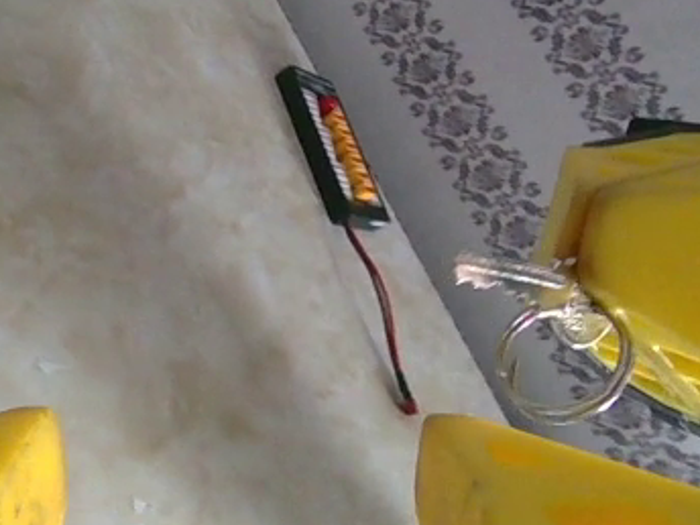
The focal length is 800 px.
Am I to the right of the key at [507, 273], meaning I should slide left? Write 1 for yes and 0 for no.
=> 0
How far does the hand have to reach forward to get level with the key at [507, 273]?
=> Moving straight along its axis, the tool tip reaches the level of the key at [507, 273] after 38 mm.
